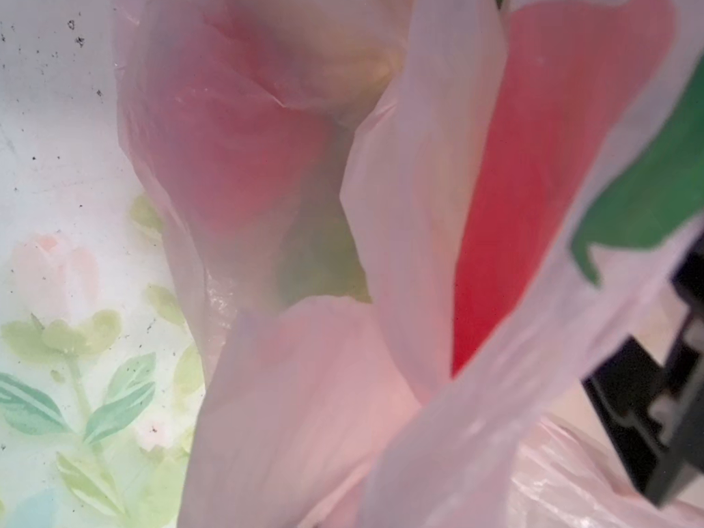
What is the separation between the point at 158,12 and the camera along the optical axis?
0.19m

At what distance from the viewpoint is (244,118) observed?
0.649 feet

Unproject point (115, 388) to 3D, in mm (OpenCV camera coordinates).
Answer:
(-123, 61, 225)

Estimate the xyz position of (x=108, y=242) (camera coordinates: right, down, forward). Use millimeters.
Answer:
(-118, -9, 210)

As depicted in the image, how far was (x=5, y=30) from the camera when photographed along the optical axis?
185 millimetres

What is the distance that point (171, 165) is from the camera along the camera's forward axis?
0.662ft

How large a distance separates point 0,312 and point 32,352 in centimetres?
2.3

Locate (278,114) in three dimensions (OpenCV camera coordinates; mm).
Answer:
(-33, -60, 199)

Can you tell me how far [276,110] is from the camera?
19.9 centimetres

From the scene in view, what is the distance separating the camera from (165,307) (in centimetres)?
22.2

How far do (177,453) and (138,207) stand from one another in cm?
12.5

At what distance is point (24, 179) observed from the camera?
19.7 centimetres

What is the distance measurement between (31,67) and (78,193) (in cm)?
5.3

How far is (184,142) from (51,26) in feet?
0.23

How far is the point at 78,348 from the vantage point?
21.7cm

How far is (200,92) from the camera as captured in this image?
19.3 centimetres

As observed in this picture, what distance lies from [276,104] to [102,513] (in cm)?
22.3
